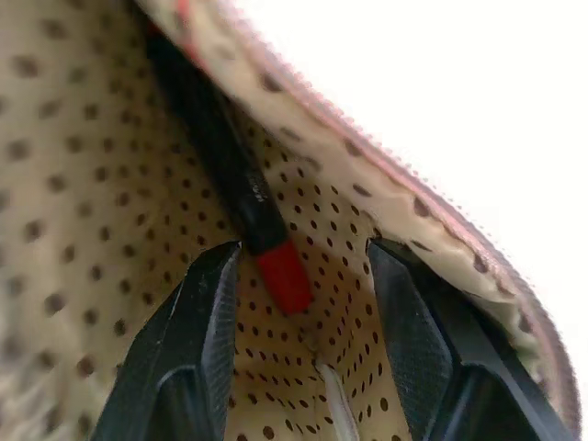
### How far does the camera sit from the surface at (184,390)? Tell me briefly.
6 centimeters, roughly.

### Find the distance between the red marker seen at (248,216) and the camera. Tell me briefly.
I'd estimate 13 centimeters.

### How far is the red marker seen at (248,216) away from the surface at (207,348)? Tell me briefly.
~7 centimeters

